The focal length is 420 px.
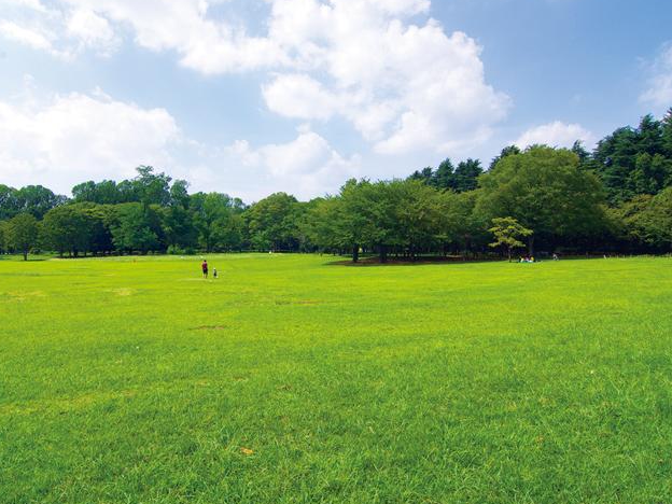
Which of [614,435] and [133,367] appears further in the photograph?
[133,367]

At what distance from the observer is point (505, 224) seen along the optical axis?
64446mm

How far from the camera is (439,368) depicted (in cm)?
820

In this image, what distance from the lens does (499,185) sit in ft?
220

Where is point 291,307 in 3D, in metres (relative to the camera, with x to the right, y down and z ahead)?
(-1.85, 2.25, 17.19)

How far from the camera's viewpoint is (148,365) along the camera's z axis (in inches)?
341

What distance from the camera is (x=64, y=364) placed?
874 cm

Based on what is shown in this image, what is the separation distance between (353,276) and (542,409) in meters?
30.3

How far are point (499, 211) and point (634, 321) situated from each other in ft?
185

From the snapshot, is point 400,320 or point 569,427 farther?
point 400,320

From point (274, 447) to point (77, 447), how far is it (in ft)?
7.90

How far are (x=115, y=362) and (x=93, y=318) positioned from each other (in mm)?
7076

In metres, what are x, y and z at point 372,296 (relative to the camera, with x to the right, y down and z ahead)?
(1.67, 2.13, 20.41)

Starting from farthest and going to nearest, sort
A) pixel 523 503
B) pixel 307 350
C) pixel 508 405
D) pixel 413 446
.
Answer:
pixel 307 350 → pixel 508 405 → pixel 413 446 → pixel 523 503

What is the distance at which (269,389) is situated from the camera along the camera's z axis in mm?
7125

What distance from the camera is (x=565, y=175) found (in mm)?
63938

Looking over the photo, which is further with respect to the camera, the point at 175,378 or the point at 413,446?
the point at 175,378

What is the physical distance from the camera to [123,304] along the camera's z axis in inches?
737

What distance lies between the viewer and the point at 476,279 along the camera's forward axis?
29028 millimetres

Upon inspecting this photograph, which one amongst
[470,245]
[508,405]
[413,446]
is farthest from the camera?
[470,245]

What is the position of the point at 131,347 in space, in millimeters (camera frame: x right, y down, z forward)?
(-5090, 2375, 10320)

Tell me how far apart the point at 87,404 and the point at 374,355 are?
17.9ft

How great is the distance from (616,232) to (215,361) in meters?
72.7
